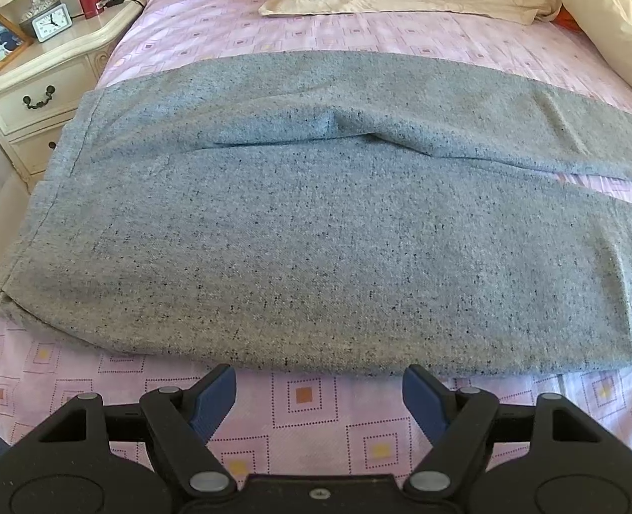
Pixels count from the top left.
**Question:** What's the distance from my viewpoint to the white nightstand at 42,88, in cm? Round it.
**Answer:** 68 cm

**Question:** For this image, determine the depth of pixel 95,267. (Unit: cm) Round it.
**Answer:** 25 cm

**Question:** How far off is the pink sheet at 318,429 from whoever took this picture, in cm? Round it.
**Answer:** 19 cm

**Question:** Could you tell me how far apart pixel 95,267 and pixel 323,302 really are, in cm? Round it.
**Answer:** 17 cm

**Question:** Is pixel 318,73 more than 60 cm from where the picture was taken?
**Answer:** No

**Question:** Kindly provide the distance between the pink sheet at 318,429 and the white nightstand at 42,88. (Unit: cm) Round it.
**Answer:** 99 cm

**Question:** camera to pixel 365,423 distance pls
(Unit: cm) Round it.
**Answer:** 19 cm

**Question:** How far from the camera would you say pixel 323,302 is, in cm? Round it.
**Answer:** 23 cm

